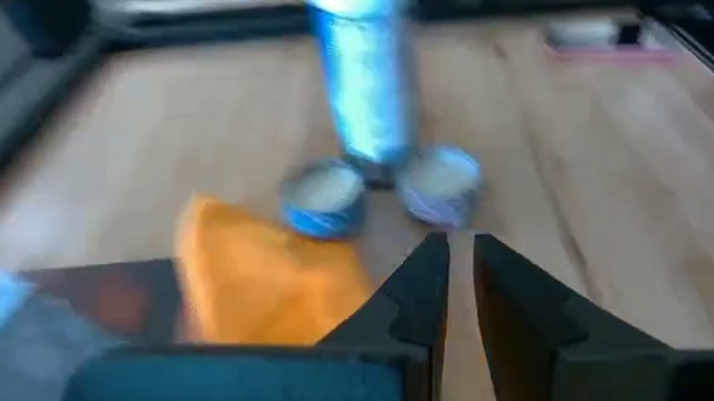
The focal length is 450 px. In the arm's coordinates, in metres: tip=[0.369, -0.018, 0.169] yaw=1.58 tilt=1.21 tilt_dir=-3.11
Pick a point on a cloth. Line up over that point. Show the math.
Cloth: at (255, 282)
Spot straight below the gripper: below the image
Offset right in the image ≈ -0.124 m
Offset up in the image ≈ 0.102 m
Image right, in the arm's axes = (cos(yaw), sin(yaw)) = (cos(1.58), sin(1.58)) = (-0.009, 1.000)
Image up, in the arm's axes = (-sin(yaw), cos(yaw)) = (-1.000, -0.009)
Move = offset right × image right + offset up × image up = -0.124 × (-0.009, 1.000) + 0.102 × (-1.000, -0.009) = (-0.101, -0.125) m
Target = tip + move = (0.369, -0.018) + (-0.101, -0.125) = (0.268, -0.143) m
Distance to move = √((-0.101)² + (-0.125)²) = 0.161 m
Already lined up (within 0.02 m)? 0.161 ≥ 0.02, so no
